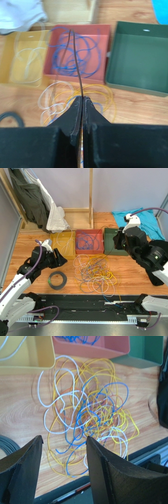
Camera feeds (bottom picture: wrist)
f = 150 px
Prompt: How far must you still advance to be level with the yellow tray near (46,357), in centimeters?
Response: 16.3

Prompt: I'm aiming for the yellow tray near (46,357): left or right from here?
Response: left

